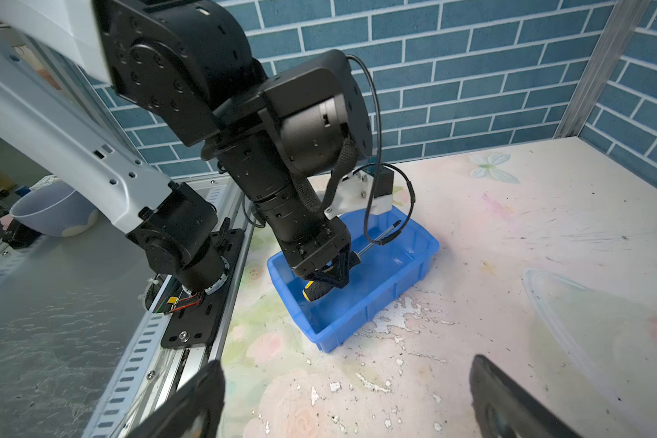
Input: does the gripper need to shift right to line up with the screwdriver
Output: No.
Input: How far must you still advance to be level with the screwdriver, in cm?
Output: To be level with the screwdriver, the gripper must still advance 16.9 cm.
